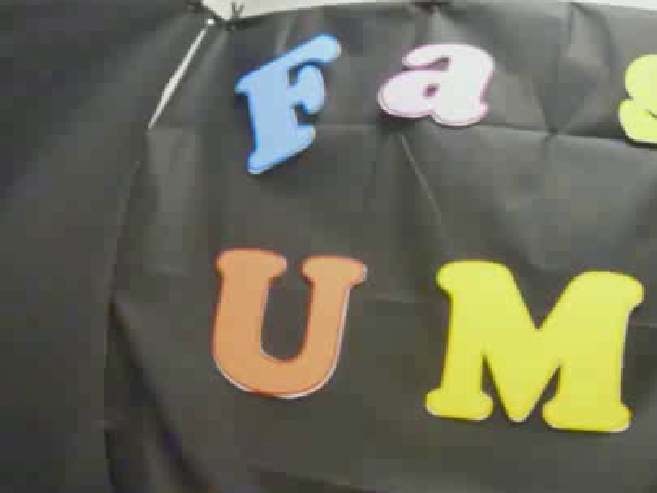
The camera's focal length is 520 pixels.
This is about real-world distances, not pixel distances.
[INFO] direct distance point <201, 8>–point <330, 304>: 1031 millimeters.
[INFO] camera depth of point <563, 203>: 825 millimeters.
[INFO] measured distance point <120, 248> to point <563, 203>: 972 millimeters.
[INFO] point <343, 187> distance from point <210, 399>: 535 millimeters.
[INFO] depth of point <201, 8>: 1291 millimeters.
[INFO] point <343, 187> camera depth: 1016 millimeters.
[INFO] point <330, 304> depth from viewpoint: 953 millimeters.
